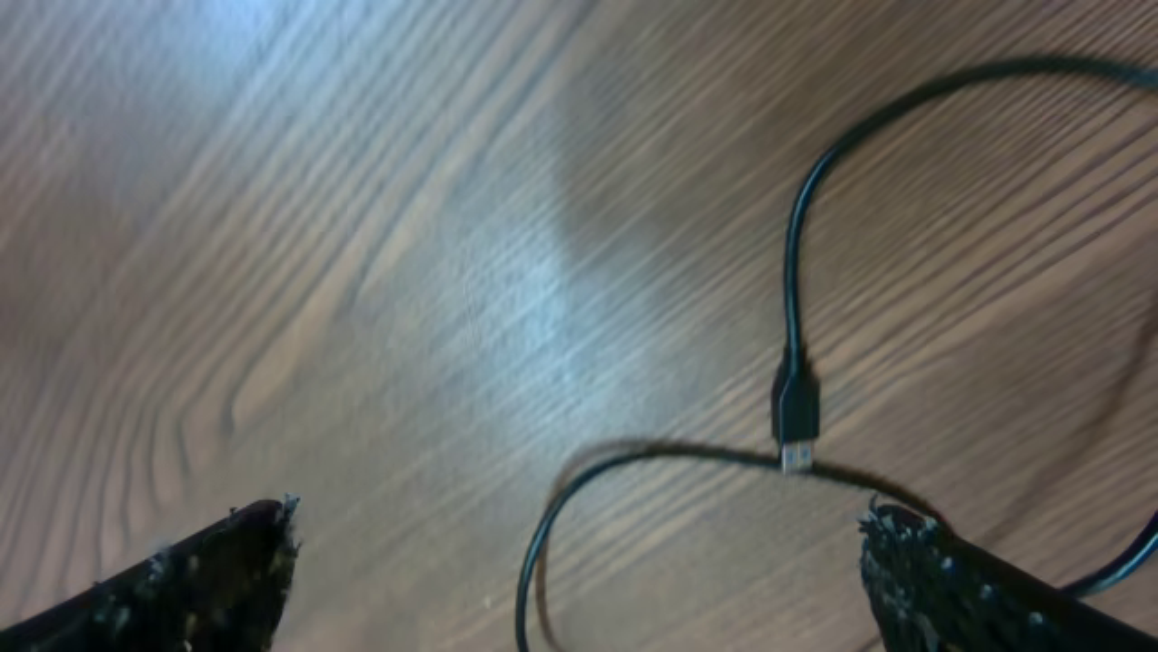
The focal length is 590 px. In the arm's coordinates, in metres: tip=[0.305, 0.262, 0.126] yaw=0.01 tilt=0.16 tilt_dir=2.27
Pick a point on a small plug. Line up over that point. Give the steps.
Small plug: at (798, 386)
Where the gripper would land: (614, 300)
Gap right in the image ≈ 0.070 m
Gap up in the image ≈ -0.030 m
Image right, in the arm's axes = (cos(yaw), sin(yaw)) = (cos(0.01), sin(0.01)) = (1.000, 0.010)
Image up, in the arm's axes = (-sin(yaw), cos(yaw)) = (-0.010, 1.000)
Move = gap right × image right + gap up × image up = 0.070 × (1.000, 0.010) + (-0.030) × (-0.010, 1.000) = (0.070, -0.029) m
New position = tip + move = (0.305, 0.262) + (0.070, -0.029) = (0.375, 0.233) m
Length of the move = √(0.070² + (-0.029)²) = 0.076 m
Already lined up (within 0.02 m)? 0.076 ≥ 0.02, so no
